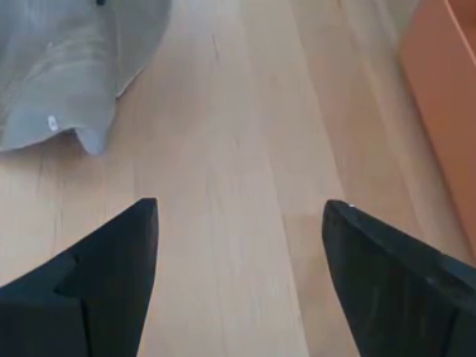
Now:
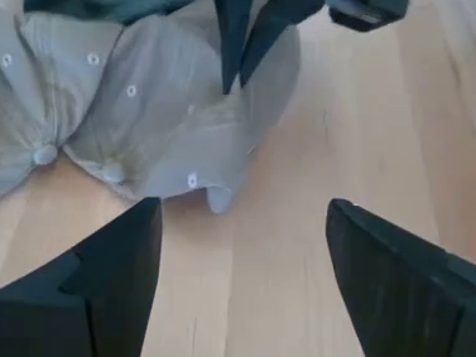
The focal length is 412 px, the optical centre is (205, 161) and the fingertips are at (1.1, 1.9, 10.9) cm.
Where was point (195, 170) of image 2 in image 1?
[53, 113]
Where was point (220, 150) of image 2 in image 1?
[79, 88]
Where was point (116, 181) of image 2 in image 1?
out of view
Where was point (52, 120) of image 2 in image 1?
out of view
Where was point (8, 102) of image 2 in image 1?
out of view
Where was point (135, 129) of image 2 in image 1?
out of view
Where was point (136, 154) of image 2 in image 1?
out of view
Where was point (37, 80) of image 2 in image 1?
out of view
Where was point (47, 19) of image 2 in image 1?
out of view
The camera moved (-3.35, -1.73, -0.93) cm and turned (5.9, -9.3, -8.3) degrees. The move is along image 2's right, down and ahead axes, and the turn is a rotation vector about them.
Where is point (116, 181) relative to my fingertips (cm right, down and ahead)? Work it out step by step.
In image 1: out of view, so can't triangulate
Depth: about 27.6 cm
Right of the camera = (x - centre x) * depth / focal length = (116 - 205) * 27.6 / 412 = -6.0 cm
Down from the camera = (y - centre y) * depth / focal length = (181 - 161) * 27.6 / 412 = 1.3 cm
From the fingertips = (right, down, depth) - fingertips = (-6.0, 1.3, 27.6) - (1.1, 1.9, 10.9) = (-7.1, -0.6, 16.7) cm
If I closed now, would that point be between the fingertips? no
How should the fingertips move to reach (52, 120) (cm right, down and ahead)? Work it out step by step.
In image 1: out of view, so can't triangulate
Depth: about 27.9 cm
Right of the camera = (x - centre x) * depth / focal length = (52 - 205) * 27.9 / 412 = -10.4 cm
Down from the camera = (y - centre y) * depth / focal length = (120 - 161) * 27.9 / 412 = -2.8 cm
From the fingertips = (right, down, depth) - fingertips = (-10.4, -2.8, 27.9) - (1.1, 1.9, 10.9) = (-11.5, -4.7, 17.0) cm
If I closed now, would that point be between the fingertips? no
